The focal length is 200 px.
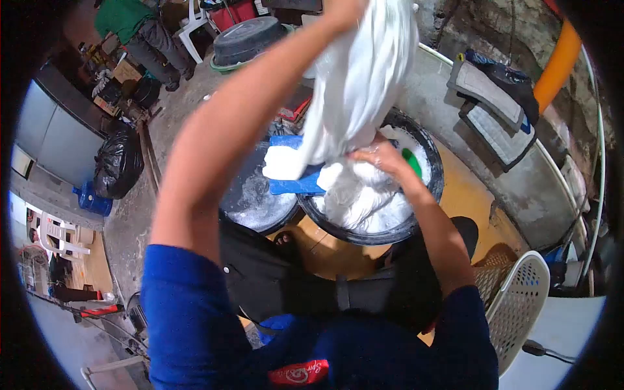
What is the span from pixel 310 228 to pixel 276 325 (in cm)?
47.6

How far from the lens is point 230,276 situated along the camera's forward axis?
15.82 inches

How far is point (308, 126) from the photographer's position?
432mm

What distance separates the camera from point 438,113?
0.759 meters

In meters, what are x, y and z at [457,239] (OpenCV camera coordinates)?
(0.243, 0.078, 0.277)

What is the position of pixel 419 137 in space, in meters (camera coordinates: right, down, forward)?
(0.394, -0.221, 0.677)

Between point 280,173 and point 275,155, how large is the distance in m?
0.063

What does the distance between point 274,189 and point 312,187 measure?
12.2cm

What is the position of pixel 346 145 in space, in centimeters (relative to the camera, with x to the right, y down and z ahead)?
(5.0, -8.4, 33.1)

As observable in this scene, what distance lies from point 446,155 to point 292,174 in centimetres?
77.8

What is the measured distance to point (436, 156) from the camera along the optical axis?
0.614 meters

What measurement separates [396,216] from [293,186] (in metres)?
0.386

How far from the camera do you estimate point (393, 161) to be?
0.343 m

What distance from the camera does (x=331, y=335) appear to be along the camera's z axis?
36.7 centimetres

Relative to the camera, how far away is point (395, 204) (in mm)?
692

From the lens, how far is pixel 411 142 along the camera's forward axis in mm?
702

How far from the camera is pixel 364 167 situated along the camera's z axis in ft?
1.304

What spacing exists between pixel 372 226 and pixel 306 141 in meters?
0.380
